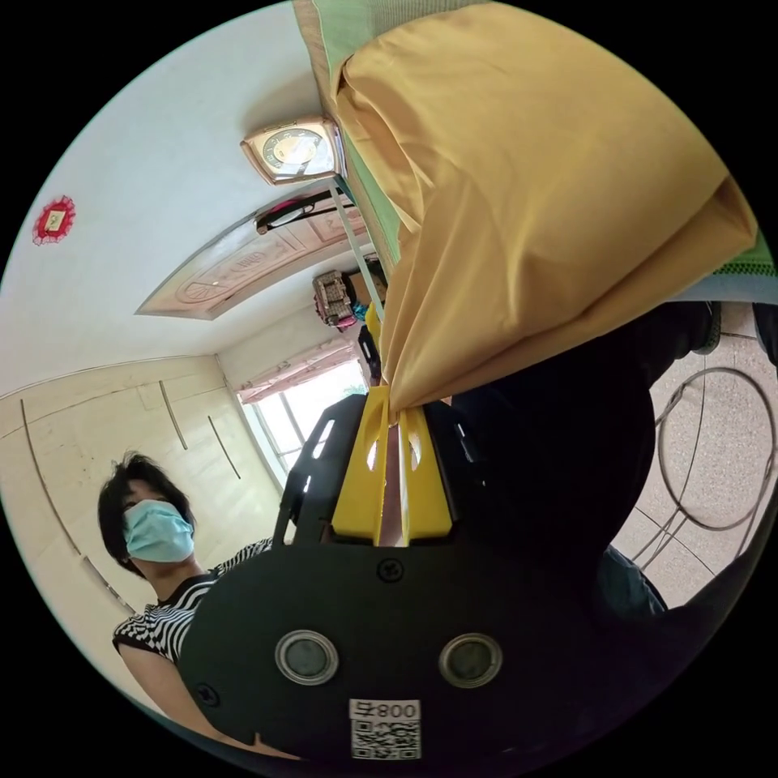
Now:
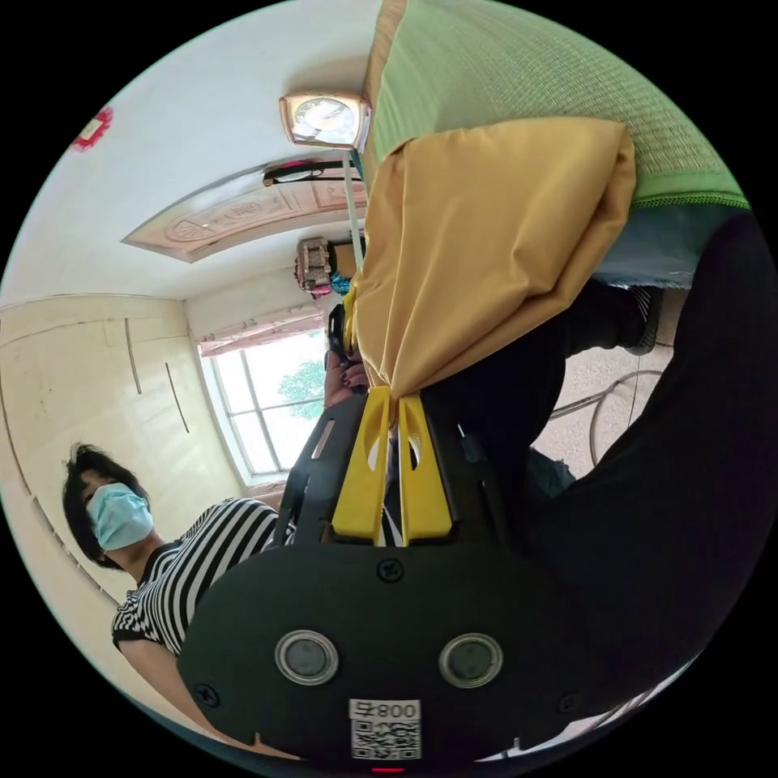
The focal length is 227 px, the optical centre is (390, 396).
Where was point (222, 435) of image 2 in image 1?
[274, 476]
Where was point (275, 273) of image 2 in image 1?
[298, 313]
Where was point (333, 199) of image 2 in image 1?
[334, 231]
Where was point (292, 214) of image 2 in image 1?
[298, 254]
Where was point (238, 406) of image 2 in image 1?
[286, 445]
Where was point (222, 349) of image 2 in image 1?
[261, 394]
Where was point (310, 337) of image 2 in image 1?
[345, 369]
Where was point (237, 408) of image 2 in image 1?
[286, 448]
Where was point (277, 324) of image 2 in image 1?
[310, 362]
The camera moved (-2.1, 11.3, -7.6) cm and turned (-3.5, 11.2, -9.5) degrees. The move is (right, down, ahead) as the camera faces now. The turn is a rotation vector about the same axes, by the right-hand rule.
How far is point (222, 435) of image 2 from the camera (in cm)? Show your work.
In image 1: (274, 476)
Lens distortion: too large to triangulate
Depth ≈ 308.5 cm
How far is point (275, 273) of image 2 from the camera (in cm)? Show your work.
In image 1: (298, 313)
Lens distortion: too large to triangulate
Depth ≈ 255.9 cm
